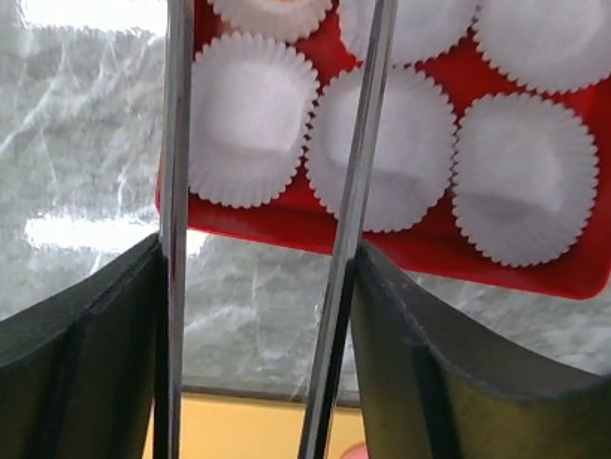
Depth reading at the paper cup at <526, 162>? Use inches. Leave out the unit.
11.3
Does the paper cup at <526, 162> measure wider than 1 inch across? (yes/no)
Yes.
